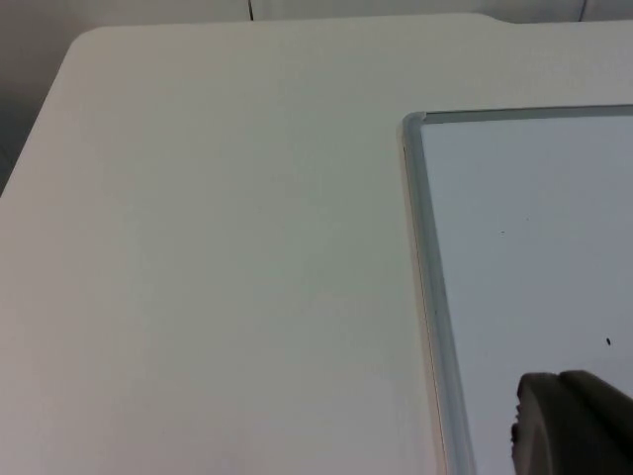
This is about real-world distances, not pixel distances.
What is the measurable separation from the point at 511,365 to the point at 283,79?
391 millimetres

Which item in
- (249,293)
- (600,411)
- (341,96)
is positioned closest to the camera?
(600,411)

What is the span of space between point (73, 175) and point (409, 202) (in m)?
0.305

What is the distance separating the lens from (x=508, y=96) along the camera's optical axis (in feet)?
2.025

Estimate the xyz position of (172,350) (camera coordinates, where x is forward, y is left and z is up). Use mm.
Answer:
(431, 105, -73)

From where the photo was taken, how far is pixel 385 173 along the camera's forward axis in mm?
548

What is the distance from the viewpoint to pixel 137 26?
73.5 centimetres

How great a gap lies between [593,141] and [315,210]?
0.268m

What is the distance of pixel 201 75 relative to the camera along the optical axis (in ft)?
2.164

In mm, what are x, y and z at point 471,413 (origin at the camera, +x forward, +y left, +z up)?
(392, -97, -106)

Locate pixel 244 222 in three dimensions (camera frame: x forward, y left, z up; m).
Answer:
(0.513, 0.064, 0.022)

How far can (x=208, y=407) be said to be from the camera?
1.319 ft

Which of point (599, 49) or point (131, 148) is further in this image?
point (599, 49)

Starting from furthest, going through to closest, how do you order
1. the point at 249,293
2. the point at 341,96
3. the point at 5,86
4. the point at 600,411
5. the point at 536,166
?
the point at 5,86 > the point at 341,96 > the point at 536,166 > the point at 249,293 > the point at 600,411

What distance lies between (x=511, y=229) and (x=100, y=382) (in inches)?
13.13

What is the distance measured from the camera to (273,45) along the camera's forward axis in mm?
697

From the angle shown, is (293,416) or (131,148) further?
(131,148)

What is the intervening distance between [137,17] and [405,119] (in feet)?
1.187

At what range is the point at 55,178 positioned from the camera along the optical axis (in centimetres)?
55.5

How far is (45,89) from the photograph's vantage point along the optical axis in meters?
0.802

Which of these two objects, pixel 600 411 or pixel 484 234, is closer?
pixel 600 411

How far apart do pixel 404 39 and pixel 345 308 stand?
382mm

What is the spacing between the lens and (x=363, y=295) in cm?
45.9
